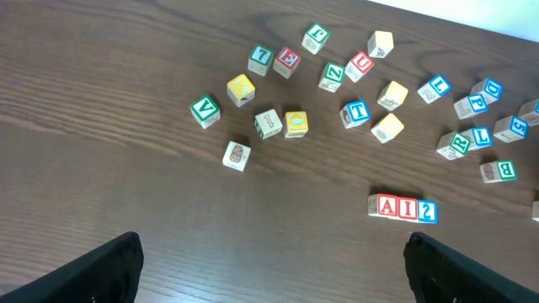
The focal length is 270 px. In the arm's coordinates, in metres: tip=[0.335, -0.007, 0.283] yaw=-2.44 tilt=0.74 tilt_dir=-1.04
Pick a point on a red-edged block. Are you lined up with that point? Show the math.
Red-edged block: at (407, 202)
Going straight down, the gripper lands at: (238, 233)
Offset right in the image ≈ 0.234 m
Offset up in the image ≈ 0.043 m
Image right, in the arm's axes = (cos(yaw), sin(yaw)) = (cos(-2.44), sin(-2.44)) = (-0.764, -0.645)
Image up, in the arm's axes = (-sin(yaw), cos(yaw)) = (0.645, -0.764)
Move = offset right · image right + offset up · image up = 0.234 · (-0.764, -0.645) + 0.043 · (0.645, -0.764) = (-0.151, -0.184) m
Goal = tip + move = (0.335, -0.007) + (-0.151, -0.184) = (0.184, -0.191) m
Distance to move = √((-0.151)² + (-0.184)²) = 0.238 m
Lined up (within 0.02 m)? 0.238 ≥ 0.02, so no
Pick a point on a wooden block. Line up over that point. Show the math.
Wooden block: at (205, 110)
Going straight down, the gripper lands at: (238, 233)
Offset right in the image ≈ -0.052 m
Offset up in the image ≈ 0.163 m
Image right, in the arm's axes = (cos(yaw), sin(yaw)) = (cos(-2.44), sin(-2.44)) = (-0.764, -0.645)
Image up, in the arm's axes = (-sin(yaw), cos(yaw)) = (0.645, -0.764)
Move = offset right · image right + offset up · image up = -0.052 · (-0.764, -0.645) + 0.163 · (0.645, -0.764) = (0.145, -0.091) m
Goal = tip + move = (0.335, -0.007) + (0.145, -0.091) = (0.480, -0.098) m
Distance to move = √(0.145² + (-0.091)²) = 0.171 m
Lined up to begin with (within 0.02 m)? 0.171 ≥ 0.02, so no
